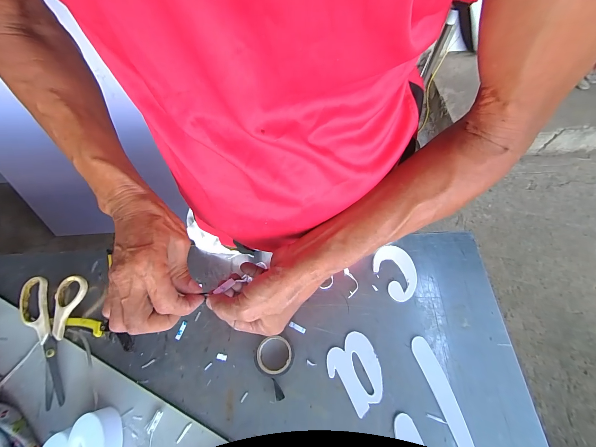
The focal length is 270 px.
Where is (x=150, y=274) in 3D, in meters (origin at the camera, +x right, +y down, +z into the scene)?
(-0.131, 0.045, 0.239)

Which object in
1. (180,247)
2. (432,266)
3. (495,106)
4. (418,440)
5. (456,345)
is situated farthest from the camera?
(432,266)

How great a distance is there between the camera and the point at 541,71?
183 mm

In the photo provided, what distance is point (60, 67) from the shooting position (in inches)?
11.18

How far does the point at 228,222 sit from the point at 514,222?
5.114ft

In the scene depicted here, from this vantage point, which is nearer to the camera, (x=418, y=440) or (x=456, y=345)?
(x=418, y=440)

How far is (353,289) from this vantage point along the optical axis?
1.404 feet

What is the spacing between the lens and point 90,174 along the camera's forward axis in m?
0.275

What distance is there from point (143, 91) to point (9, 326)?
0.446 meters

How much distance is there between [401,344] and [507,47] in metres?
0.363

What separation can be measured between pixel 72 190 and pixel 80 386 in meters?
1.243

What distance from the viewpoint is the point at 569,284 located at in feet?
3.909

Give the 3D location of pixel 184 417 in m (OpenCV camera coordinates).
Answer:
(-0.151, 0.258, 0.357)

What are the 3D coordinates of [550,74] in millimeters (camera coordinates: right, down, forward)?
(173, -102, 184)

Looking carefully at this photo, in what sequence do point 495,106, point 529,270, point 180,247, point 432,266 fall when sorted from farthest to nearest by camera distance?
point 529,270 → point 432,266 → point 180,247 → point 495,106

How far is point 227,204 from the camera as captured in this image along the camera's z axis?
0.267 metres

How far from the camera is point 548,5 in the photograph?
15.1cm

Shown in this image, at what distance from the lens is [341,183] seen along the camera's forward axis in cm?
25.3

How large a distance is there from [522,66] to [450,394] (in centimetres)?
38.8

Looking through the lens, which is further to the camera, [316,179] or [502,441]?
[502,441]

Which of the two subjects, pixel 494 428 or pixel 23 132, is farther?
pixel 23 132

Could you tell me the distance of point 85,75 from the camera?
30.8 cm

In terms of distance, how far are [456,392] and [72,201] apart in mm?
1606
